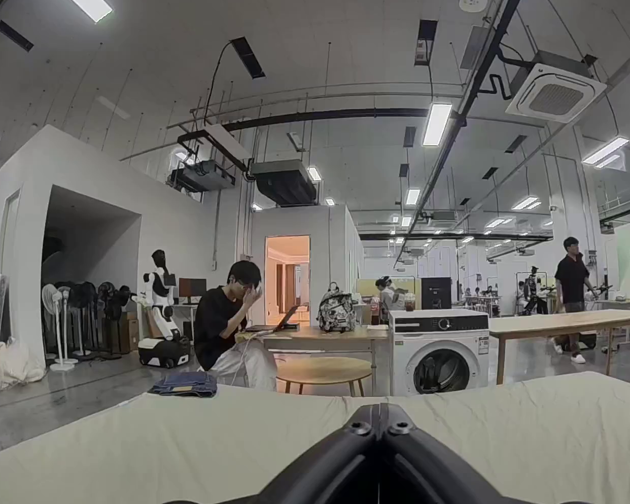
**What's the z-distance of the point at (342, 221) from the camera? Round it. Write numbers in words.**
Six hundred ninety-two centimetres

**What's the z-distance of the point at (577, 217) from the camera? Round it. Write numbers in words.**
Four hundred seventy-nine centimetres

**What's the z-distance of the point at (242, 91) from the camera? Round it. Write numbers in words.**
Five hundred seventy-seven centimetres

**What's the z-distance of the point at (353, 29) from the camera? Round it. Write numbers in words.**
Four hundred two centimetres

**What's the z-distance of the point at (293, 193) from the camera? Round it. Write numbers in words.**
Six hundred forty-one centimetres

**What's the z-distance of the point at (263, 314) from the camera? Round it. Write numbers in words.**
Six hundred sixty-nine centimetres

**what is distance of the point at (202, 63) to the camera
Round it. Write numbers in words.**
Four hundred seventy-four centimetres

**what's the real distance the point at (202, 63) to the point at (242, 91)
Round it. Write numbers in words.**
One hundred twenty-one centimetres

